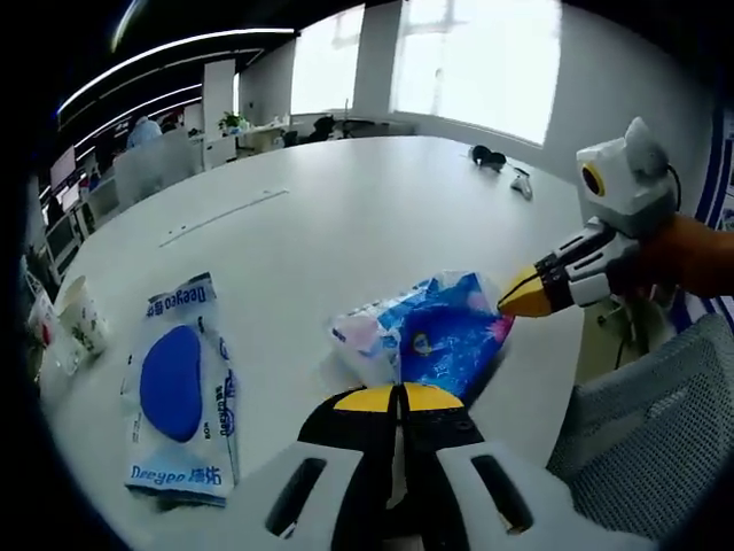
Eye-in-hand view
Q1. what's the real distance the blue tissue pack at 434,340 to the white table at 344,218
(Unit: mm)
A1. Approximately 266 millimetres.

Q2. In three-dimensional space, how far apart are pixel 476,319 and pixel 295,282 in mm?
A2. Approximately 184 millimetres.

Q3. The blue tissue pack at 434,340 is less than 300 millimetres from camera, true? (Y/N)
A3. Y.

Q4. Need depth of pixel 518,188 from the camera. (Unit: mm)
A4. Approximately 654 millimetres.

